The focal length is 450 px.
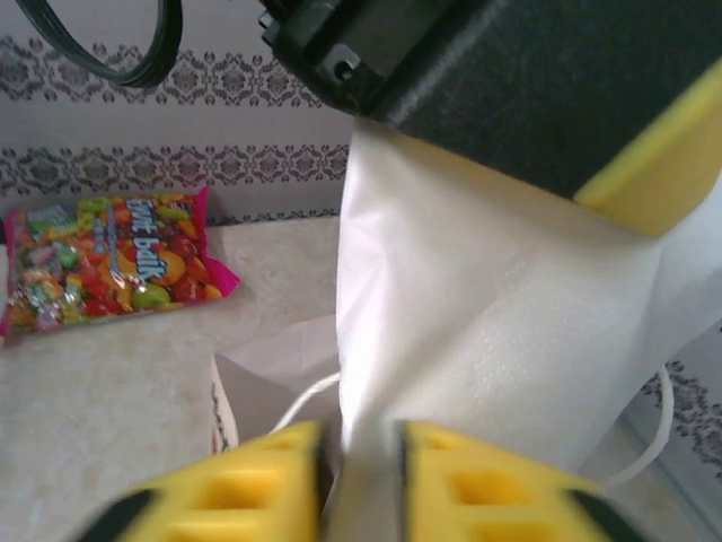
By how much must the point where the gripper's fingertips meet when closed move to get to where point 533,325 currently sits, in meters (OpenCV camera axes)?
(0.038, -0.024, 0.005)

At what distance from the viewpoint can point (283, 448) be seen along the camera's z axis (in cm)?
7.7

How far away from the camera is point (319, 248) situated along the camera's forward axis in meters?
0.692

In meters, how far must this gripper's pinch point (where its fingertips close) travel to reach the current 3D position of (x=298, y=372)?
0.189

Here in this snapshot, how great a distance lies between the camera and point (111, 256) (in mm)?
520

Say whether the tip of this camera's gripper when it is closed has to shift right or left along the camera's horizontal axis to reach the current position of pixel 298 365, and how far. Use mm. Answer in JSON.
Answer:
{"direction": "left", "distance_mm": 39}

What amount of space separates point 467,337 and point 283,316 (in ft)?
1.662

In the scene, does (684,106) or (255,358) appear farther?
(255,358)

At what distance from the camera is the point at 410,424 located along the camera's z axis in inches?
3.47

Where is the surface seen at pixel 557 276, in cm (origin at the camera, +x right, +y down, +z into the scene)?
(4.3, 0.0, 9.8)

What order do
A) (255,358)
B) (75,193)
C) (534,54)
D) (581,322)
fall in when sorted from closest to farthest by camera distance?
(534,54) → (581,322) → (255,358) → (75,193)

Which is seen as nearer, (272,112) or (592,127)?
(592,127)

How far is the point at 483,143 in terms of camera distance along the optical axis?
7.1 cm

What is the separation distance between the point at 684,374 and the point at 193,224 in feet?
2.178

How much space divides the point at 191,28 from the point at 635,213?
0.573m

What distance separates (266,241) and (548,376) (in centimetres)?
61.1

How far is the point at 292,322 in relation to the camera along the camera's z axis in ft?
1.916

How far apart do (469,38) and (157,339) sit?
1.755 feet

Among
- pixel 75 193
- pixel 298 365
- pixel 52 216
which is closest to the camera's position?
pixel 298 365

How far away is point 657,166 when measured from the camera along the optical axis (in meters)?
0.073

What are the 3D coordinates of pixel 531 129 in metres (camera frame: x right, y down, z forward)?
(0.027, -0.023, 0.070)

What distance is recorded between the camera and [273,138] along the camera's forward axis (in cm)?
66.7

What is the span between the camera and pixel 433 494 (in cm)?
6.2

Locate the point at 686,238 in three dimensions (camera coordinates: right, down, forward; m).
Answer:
(0.075, -0.009, 0.101)

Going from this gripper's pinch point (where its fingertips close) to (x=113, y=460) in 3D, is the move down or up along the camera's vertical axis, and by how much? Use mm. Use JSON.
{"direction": "down", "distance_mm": 142}

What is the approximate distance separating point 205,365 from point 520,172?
0.502 m

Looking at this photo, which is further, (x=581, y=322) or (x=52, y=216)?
(x=52, y=216)
